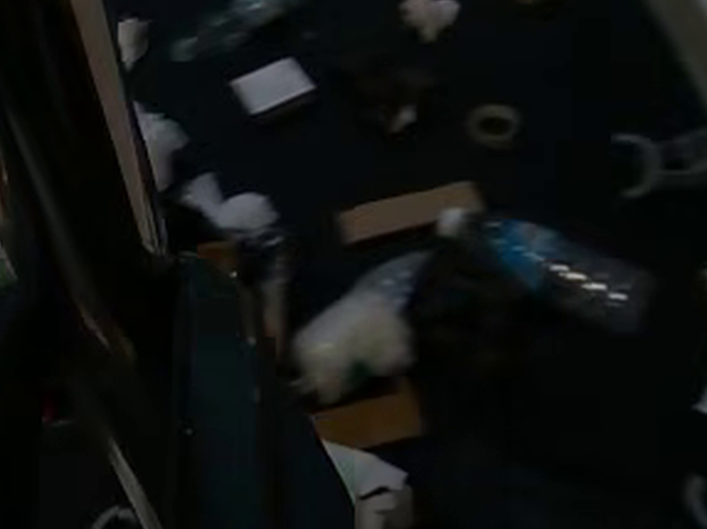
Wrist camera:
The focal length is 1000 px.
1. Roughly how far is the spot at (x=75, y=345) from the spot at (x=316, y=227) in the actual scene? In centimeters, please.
~85.8cm.
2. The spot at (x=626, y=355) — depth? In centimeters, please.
~84.2cm.
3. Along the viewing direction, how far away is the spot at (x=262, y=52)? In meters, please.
~1.107m.
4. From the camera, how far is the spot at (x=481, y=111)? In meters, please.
~1.006m.
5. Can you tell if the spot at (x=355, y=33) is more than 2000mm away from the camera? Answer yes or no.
No.
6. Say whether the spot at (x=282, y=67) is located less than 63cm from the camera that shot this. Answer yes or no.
No.
